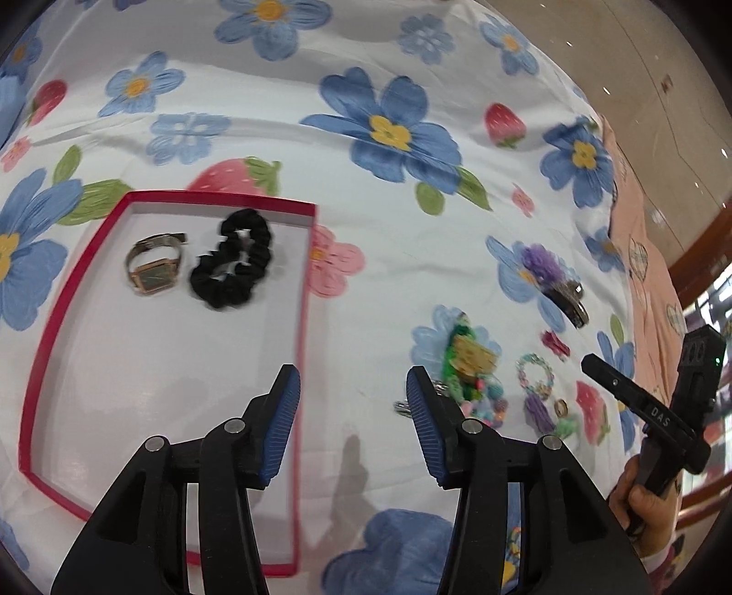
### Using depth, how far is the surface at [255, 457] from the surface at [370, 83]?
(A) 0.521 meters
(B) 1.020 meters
(A)

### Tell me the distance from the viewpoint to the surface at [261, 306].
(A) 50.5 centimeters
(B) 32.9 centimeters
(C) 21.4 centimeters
(C)

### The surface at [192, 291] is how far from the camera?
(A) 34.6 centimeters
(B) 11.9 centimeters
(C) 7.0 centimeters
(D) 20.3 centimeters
(D)

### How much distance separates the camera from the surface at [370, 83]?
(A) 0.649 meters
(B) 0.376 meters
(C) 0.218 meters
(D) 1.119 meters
(B)

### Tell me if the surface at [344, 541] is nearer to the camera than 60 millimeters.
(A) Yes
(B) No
(B)

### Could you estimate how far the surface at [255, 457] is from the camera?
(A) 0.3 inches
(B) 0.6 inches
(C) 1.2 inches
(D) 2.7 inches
(D)

